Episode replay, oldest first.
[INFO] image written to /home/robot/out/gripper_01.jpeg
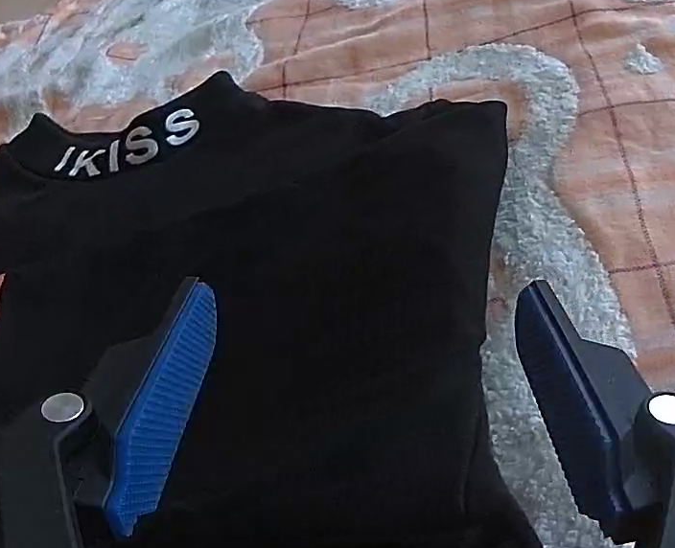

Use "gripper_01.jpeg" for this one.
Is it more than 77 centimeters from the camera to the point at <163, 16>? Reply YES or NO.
NO
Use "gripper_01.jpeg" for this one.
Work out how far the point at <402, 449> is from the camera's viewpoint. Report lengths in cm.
16.2 centimeters
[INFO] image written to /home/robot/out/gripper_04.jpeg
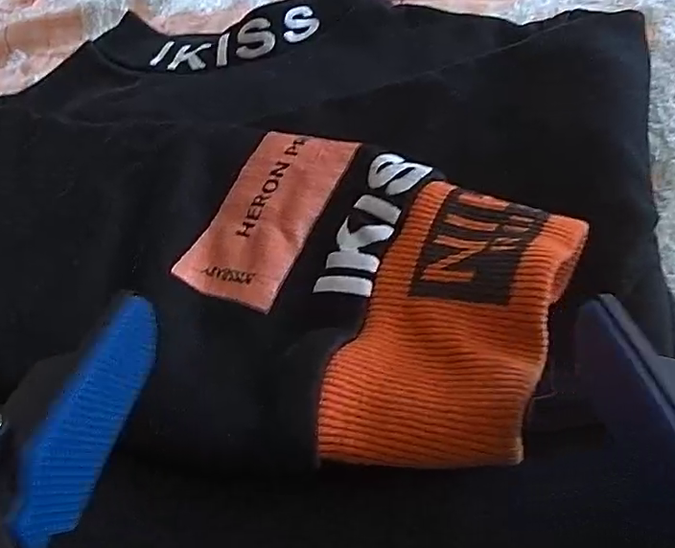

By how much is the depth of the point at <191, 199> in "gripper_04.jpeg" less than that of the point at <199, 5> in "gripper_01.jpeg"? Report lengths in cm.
19.8 centimeters
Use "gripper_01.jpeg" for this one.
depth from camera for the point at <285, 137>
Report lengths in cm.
26.3 centimeters
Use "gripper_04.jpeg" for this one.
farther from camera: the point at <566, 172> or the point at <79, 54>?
the point at <79, 54>
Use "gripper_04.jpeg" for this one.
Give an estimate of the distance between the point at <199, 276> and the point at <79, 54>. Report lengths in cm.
19.9 centimeters
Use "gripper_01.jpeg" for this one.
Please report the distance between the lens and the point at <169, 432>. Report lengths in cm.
9.5 centimeters
